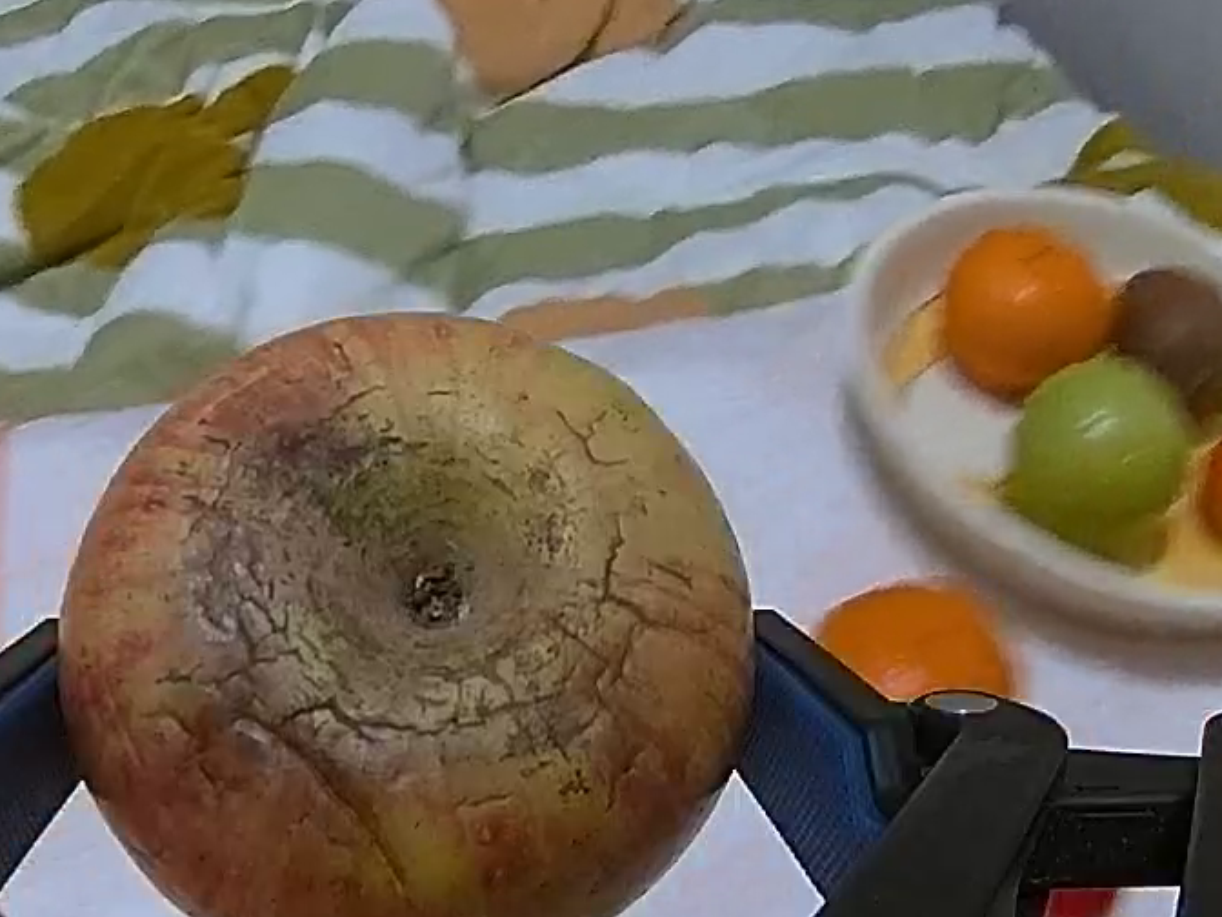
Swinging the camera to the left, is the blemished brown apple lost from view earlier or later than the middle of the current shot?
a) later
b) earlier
a
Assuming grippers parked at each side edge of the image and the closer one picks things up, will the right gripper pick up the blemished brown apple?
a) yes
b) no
b
